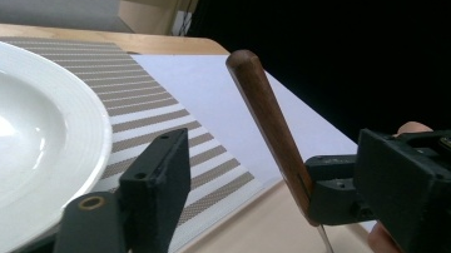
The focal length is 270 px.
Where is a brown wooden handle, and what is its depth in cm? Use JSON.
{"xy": [244, 65], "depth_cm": 9.6}
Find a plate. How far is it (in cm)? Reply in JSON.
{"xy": [45, 125], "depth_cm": 21.3}
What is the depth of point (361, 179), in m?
0.117
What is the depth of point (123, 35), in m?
0.461
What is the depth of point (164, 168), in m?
0.078
